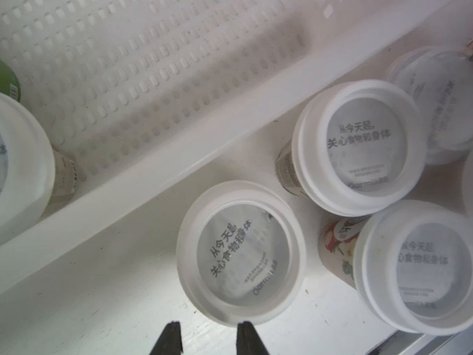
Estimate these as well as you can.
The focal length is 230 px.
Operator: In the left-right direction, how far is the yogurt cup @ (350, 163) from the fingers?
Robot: Right: 8.0 centimeters
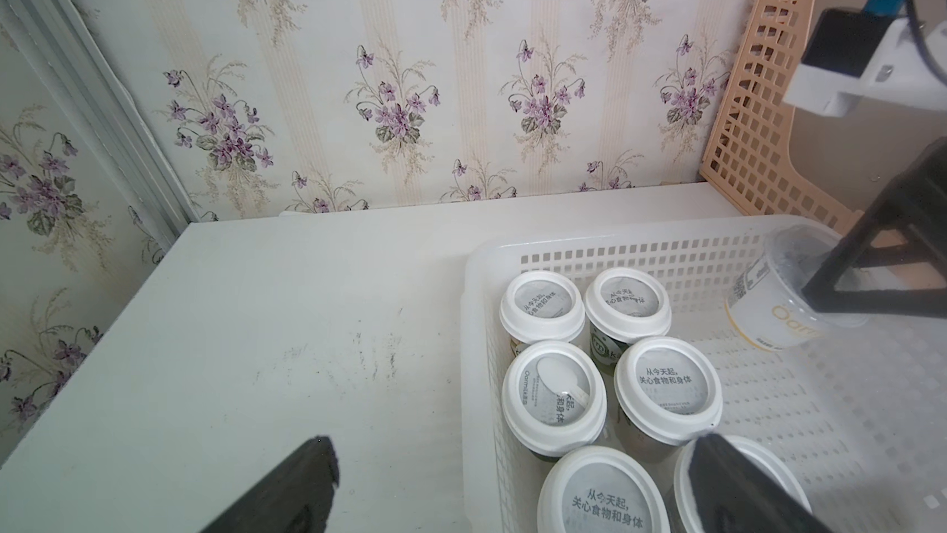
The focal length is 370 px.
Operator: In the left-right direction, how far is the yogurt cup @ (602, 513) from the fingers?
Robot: Right: 4.7 centimeters
